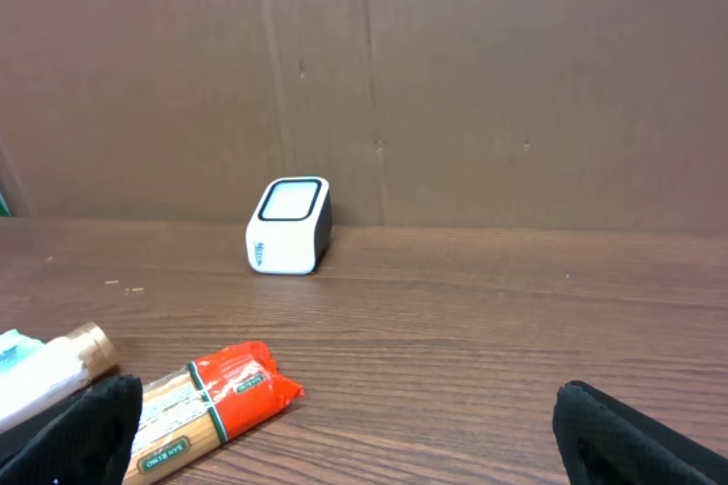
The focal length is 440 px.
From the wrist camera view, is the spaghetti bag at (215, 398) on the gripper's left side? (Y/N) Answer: Y
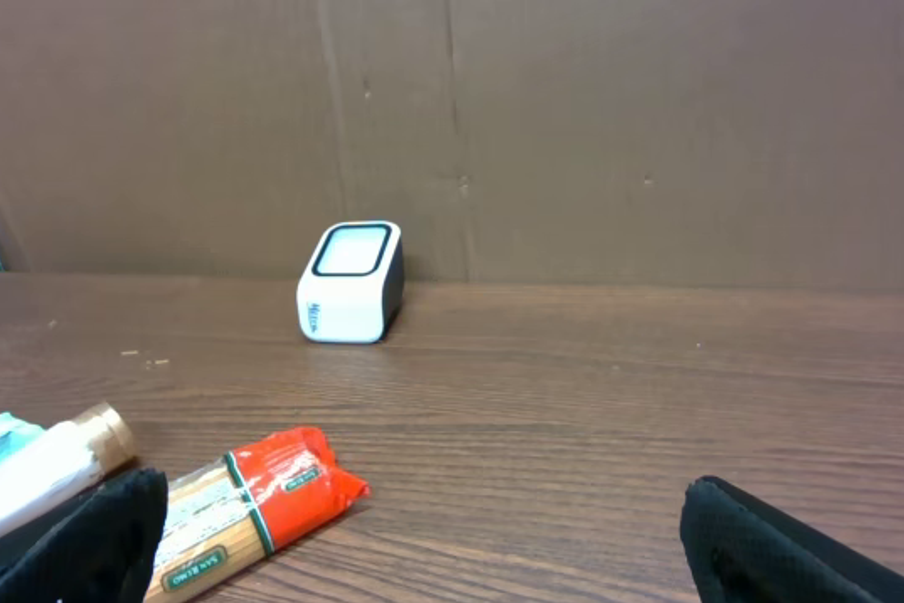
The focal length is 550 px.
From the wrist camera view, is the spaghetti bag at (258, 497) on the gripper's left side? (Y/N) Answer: Y
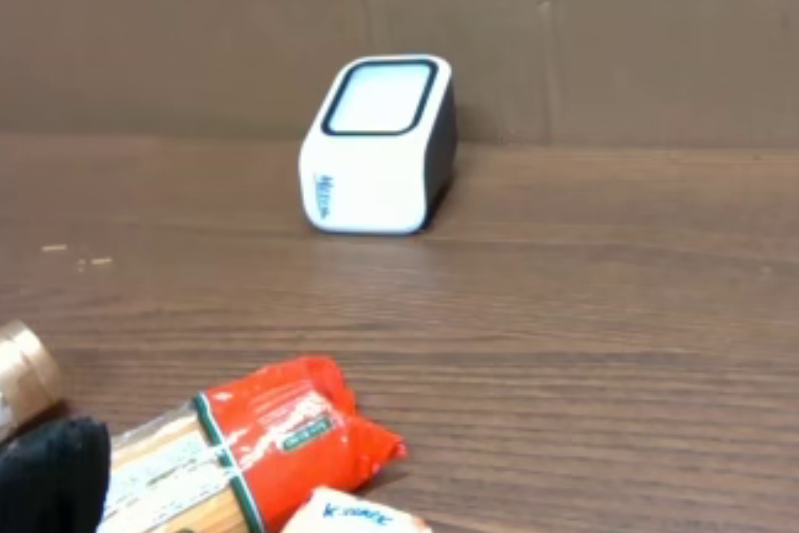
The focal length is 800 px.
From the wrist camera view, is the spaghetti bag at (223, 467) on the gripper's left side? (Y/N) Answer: Y
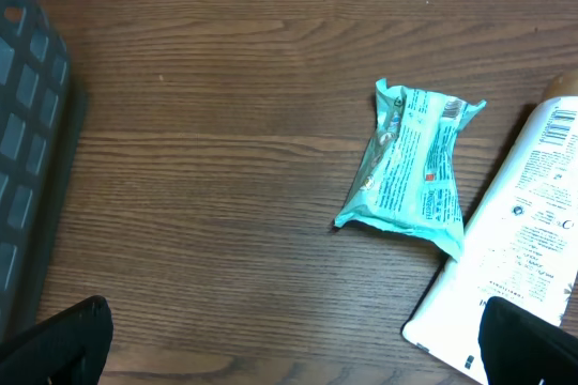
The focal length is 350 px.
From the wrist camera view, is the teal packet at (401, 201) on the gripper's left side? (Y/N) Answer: N
